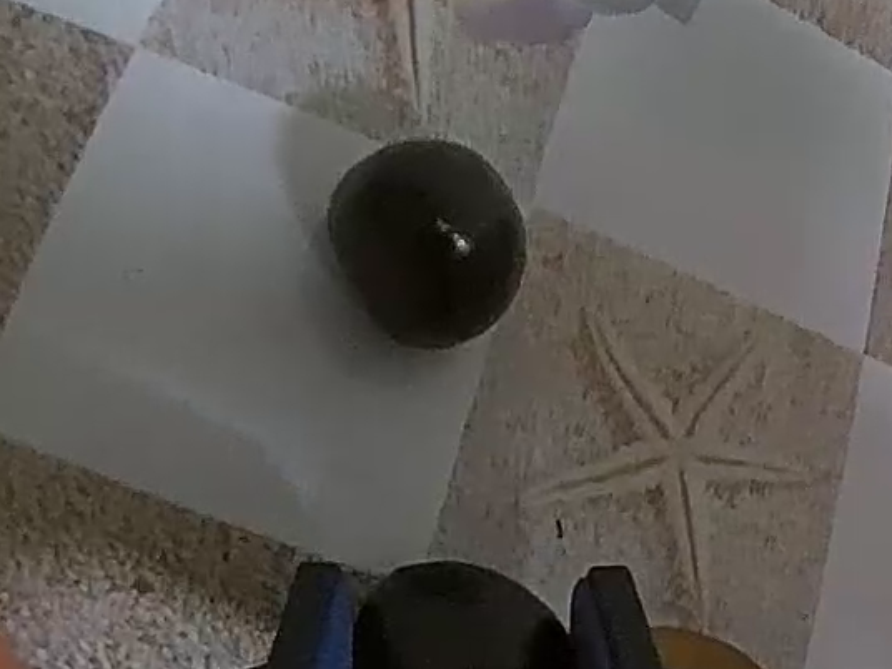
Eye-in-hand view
What's the dark round fruit seen at (428, 228)'s width in millimetres?

Approx. 24 millimetres.

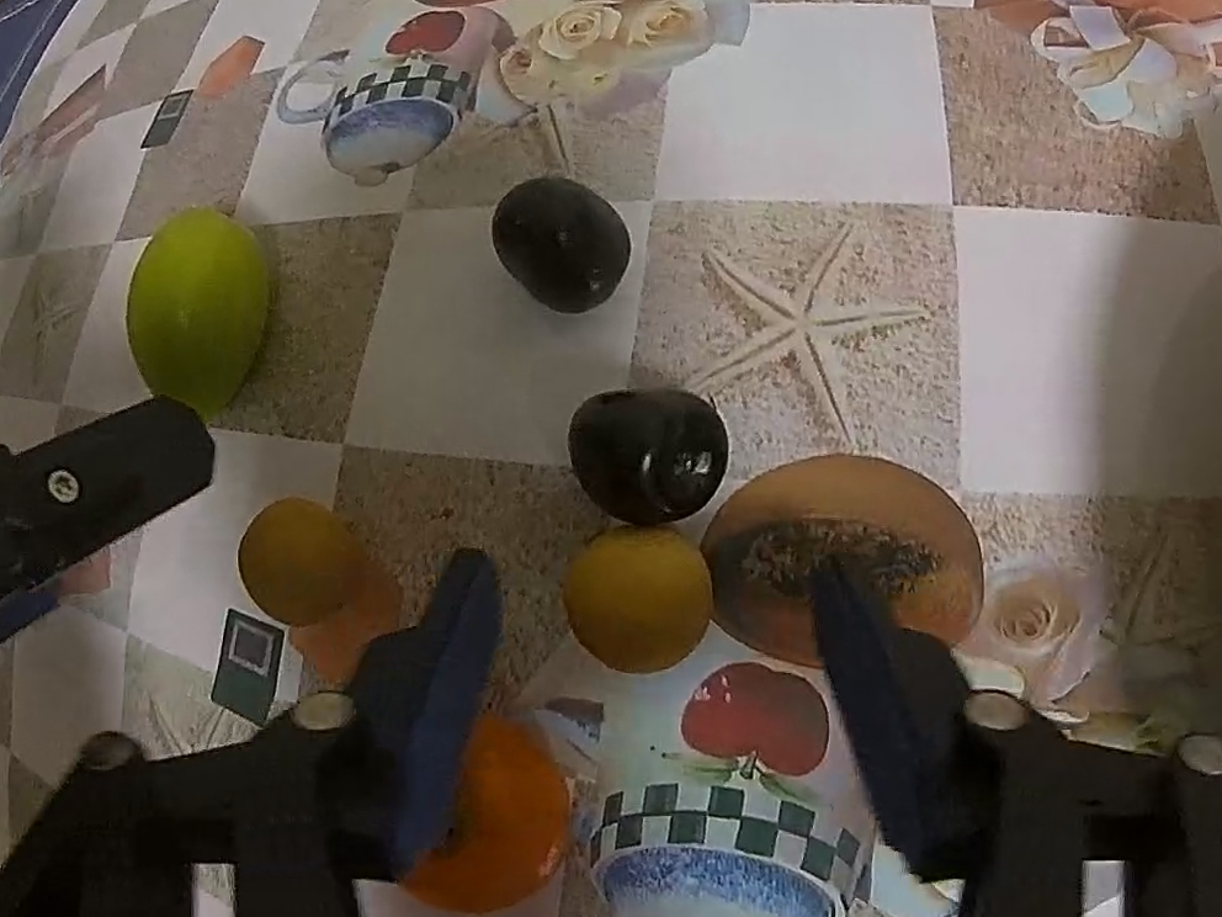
What's the small yellow fruit seen at (636, 586)'s width in millimetres?

Approx. 25 millimetres.

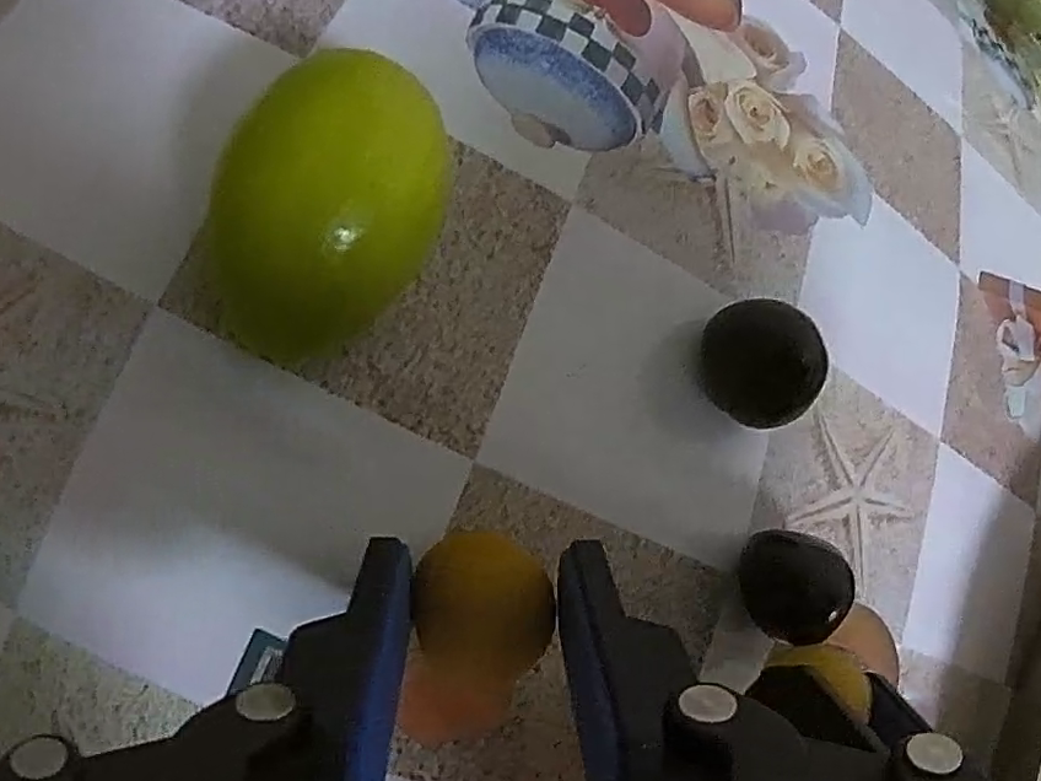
What's the green fruit seen at (330, 192)'s width in millimetres?

Approx. 37 millimetres.

